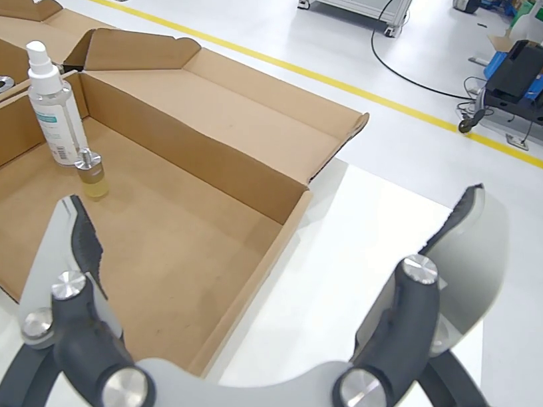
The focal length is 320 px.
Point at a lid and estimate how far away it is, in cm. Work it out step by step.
Pixel: (285, 126)
Edge pixels: (89, 44), (338, 150)
Size in pixels = sqrt((338 - 89)**2 + (150 - 44)**2) = 271 px
Actual size ~ 35.4 cm
Distance = focal length * actual size / size in pixels = 320 * 35.4 / 271 = 41.8 cm
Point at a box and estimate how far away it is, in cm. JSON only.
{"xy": [211, 150], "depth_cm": 35.1}
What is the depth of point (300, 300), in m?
0.315
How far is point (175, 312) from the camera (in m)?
0.274
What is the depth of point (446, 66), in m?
2.333
